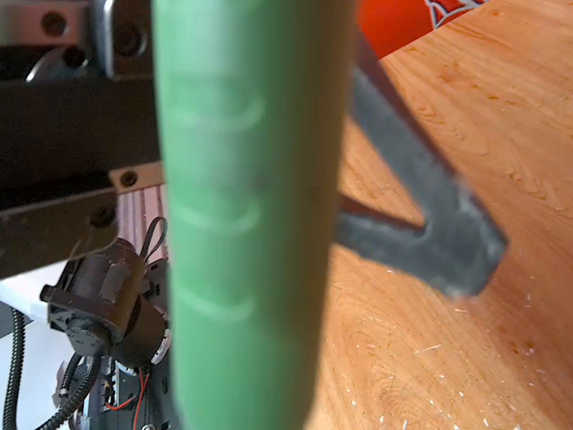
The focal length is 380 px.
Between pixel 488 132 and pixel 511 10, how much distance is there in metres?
0.245

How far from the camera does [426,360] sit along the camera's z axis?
352 millimetres

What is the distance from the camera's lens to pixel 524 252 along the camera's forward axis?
0.381m

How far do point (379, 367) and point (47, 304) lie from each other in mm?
286

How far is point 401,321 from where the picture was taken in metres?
0.375

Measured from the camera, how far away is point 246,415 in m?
0.052

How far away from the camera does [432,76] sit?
0.560m

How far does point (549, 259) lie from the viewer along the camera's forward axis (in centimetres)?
37.0

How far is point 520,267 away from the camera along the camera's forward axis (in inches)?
14.71

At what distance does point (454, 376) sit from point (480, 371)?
20 mm

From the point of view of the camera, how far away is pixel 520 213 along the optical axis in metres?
0.403

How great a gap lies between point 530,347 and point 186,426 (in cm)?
35.2

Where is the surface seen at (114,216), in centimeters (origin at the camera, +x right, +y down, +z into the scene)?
(-4.0, 0.0, 8.5)

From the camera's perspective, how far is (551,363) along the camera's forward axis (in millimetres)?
327

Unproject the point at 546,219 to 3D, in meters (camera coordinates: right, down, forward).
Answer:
(0.238, 0.001, 0.393)

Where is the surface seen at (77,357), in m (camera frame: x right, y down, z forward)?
(-0.246, 0.155, 0.436)

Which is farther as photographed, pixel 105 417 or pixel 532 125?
pixel 532 125

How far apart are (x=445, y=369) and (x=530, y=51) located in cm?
41.1

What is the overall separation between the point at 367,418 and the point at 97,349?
243 mm
